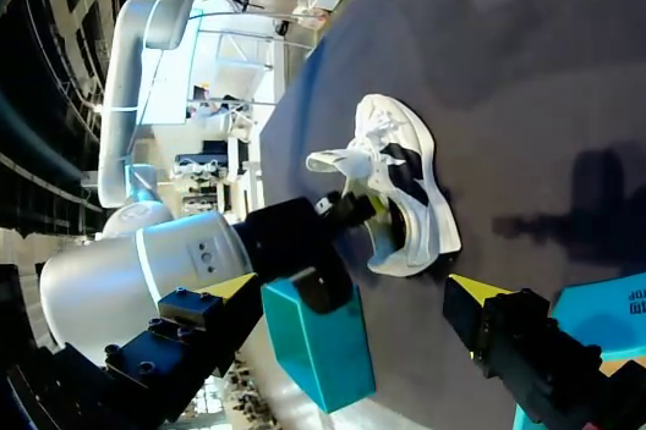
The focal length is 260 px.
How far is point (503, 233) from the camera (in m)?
0.28
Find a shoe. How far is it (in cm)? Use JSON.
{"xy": [387, 160], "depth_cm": 33.0}
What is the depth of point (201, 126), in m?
3.49
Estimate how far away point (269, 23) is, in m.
3.24
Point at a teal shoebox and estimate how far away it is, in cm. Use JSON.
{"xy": [322, 349], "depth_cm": 44.3}
